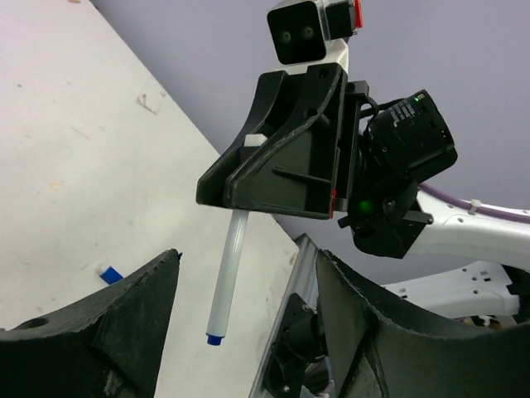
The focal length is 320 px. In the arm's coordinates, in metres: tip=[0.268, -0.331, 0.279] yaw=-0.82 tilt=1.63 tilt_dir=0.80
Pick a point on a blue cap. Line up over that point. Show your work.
Blue cap: at (214, 340)
Going straight down, the gripper lands at: (216, 278)
Offset right in the picture ~ 0.014 m
Offset up in the picture ~ -0.022 m
Picture right, in the arm's axes = (cos(yaw), sin(yaw)) = (cos(-0.82), sin(-0.82)) = (0.682, -0.731)
Picture up, in the arm's axes = (-sin(yaw), cos(yaw)) = (0.731, 0.682)
Move = offset right * picture right + offset up * picture up = 0.014 * (0.682, -0.731) + (-0.022) * (0.731, 0.682) = (-0.007, -0.025) m
New position = tip + move = (0.268, -0.331) + (-0.007, -0.025) = (0.261, -0.356) m
Length of the move = sqrt((-0.007)**2 + (-0.025)**2) = 0.026 m
Lined up to begin with (within 0.02 m)? 0.026 >= 0.02, so no
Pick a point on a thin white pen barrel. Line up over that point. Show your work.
Thin white pen barrel: at (218, 323)
Going straight down, the gripper lands at: (216, 278)
Offset right in the picture ~ 0.010 m
Offset up in the picture ~ -0.017 m
Picture right, in the arm's axes = (cos(yaw), sin(yaw)) = (cos(-0.82), sin(-0.82)) = (0.682, -0.731)
Picture up, in the arm's axes = (-sin(yaw), cos(yaw)) = (0.731, 0.682)
Move = offset right * picture right + offset up * picture up = 0.010 * (0.682, -0.731) + (-0.017) * (0.731, 0.682) = (-0.006, -0.019) m
New position = tip + move = (0.268, -0.331) + (-0.006, -0.019) = (0.262, -0.350) m
Length of the move = sqrt((-0.006)**2 + (-0.019)**2) = 0.01992 m
Lined up to begin with (within 0.02 m)? 0.01992 < 0.02, so yes
